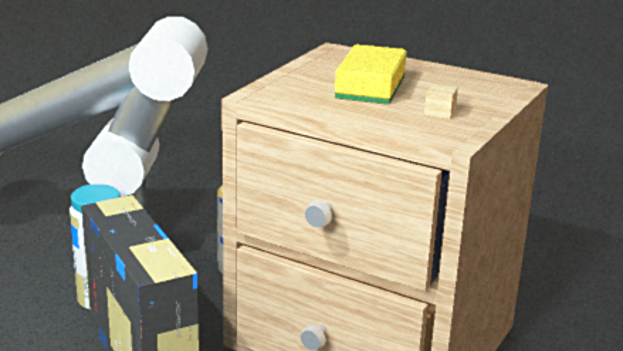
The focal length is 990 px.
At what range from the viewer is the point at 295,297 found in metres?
1.085

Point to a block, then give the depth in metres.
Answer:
[440,101], 1.012 metres

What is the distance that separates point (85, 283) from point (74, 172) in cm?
42.8

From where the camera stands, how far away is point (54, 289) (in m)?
1.283

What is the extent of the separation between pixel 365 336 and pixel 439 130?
23.4 cm

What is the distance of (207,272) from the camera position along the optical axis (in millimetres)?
1338

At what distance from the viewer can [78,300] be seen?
4.081 feet

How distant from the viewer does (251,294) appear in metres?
1.116

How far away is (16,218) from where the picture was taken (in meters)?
1.458

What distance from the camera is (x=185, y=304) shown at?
1029 mm

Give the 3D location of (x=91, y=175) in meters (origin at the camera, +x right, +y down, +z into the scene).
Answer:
(-0.280, 0.000, 1.247)

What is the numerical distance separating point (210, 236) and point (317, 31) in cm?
101.7

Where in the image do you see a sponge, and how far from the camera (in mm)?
(371,74), 1040 mm

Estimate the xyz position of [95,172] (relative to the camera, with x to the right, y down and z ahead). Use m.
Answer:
(-0.274, -0.004, 1.245)

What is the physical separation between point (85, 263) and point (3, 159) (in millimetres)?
543

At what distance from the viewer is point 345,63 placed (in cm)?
106.7
